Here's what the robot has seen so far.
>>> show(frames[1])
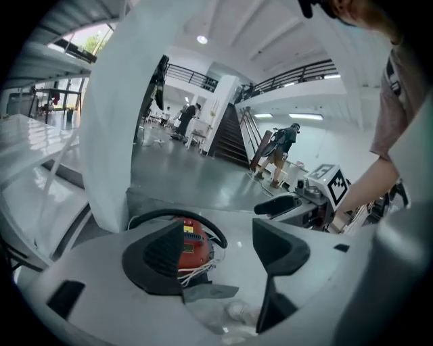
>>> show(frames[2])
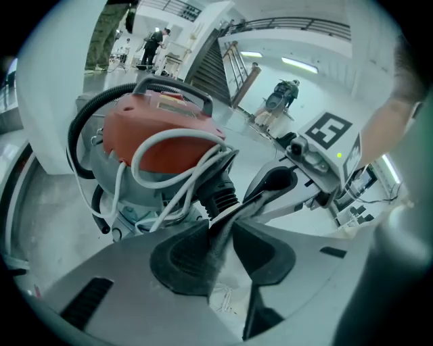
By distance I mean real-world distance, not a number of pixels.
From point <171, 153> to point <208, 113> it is 0.13 m.
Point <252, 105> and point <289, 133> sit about 1.83 m from each other.
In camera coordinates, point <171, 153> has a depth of 0.11 m.
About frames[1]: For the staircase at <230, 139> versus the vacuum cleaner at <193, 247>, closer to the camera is the vacuum cleaner.
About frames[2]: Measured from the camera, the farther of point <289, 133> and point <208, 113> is point <289, 133>.
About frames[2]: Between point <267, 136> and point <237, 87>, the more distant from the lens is point <237, 87>.
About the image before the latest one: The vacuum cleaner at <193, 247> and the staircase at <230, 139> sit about 3.27 m from each other.
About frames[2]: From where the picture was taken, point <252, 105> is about 3.30 m away.
